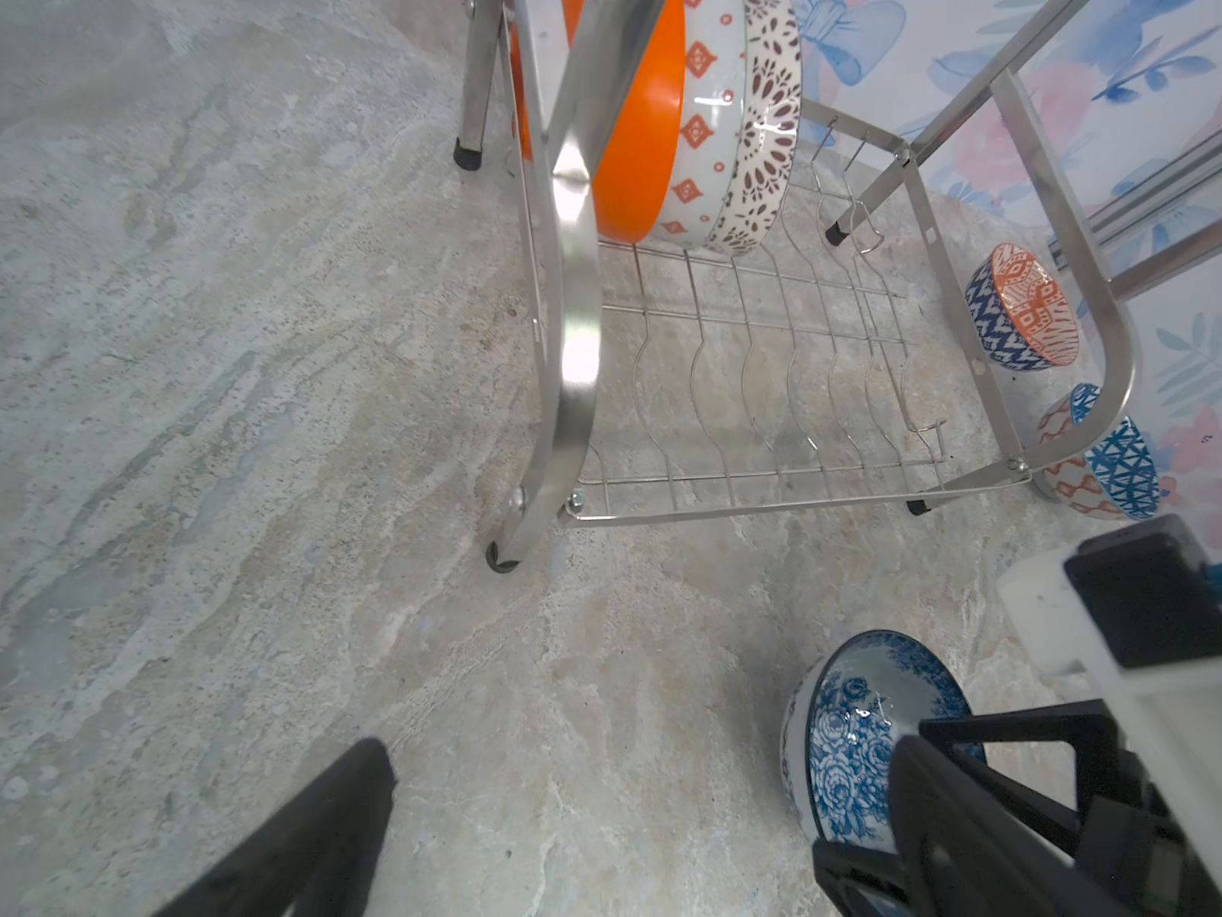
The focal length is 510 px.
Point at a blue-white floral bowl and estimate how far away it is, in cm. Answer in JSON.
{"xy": [878, 685], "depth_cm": 28.5}
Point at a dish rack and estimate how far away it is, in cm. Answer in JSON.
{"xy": [725, 374], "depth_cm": 35.0}
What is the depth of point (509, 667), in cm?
23.6
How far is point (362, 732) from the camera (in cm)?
20.5
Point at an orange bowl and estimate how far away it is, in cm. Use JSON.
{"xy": [634, 173], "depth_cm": 22.0}
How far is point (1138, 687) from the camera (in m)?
0.140
